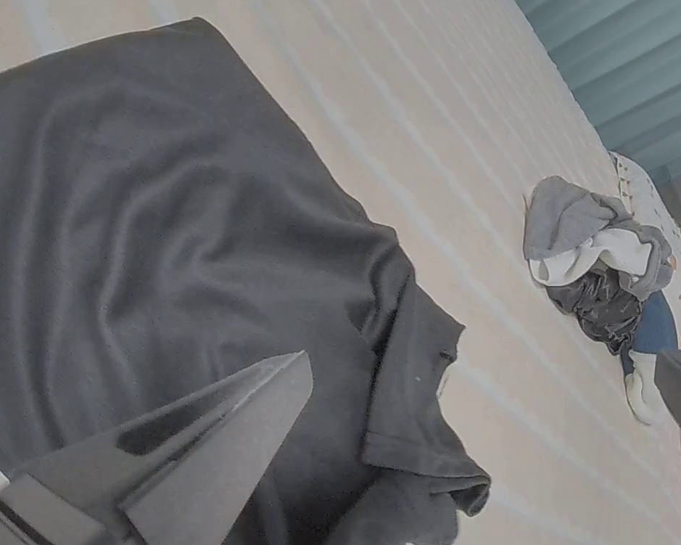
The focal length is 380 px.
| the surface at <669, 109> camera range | 41.5 in |
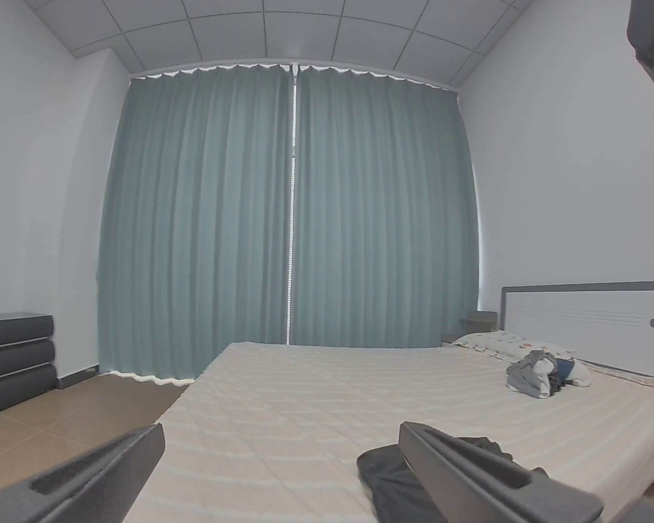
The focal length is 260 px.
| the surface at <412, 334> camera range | 81.4 in |
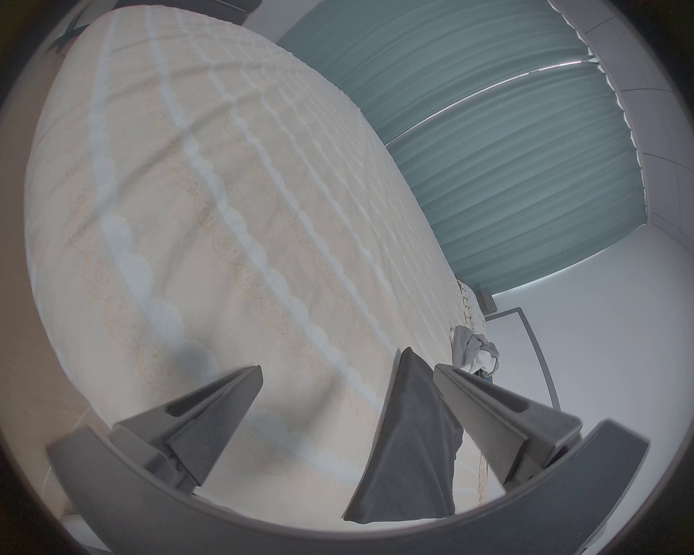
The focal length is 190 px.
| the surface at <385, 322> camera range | 9.7 in |
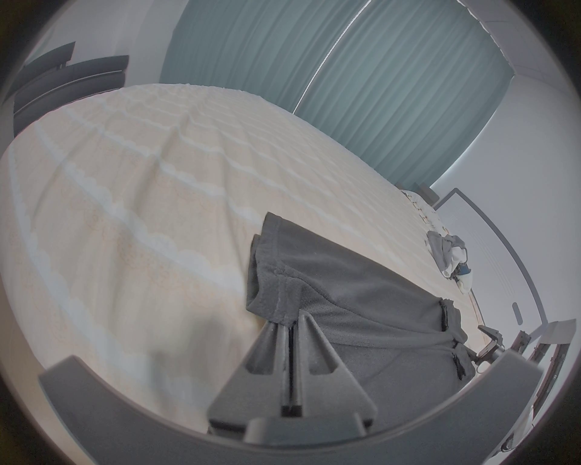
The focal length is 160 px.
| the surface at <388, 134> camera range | 47.5 in |
